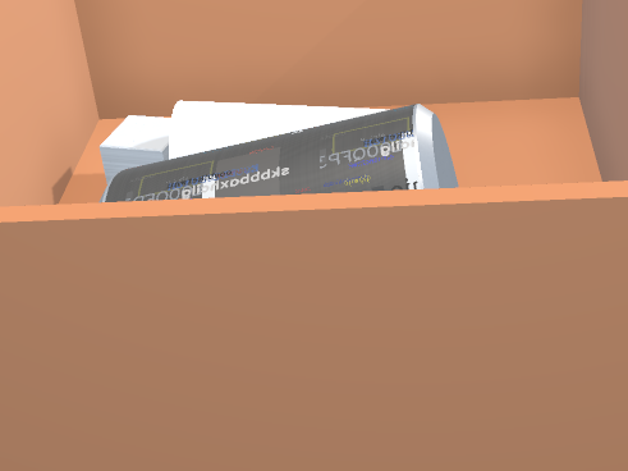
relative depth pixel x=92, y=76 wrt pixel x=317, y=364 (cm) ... 39.7
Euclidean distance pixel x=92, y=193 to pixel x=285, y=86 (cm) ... 13.4
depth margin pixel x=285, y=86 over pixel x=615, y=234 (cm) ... 41.8
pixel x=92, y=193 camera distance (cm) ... 63.5
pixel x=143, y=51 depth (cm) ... 68.6
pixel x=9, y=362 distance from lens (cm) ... 30.6
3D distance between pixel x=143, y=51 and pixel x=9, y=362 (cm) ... 40.5
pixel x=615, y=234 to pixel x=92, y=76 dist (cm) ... 47.8
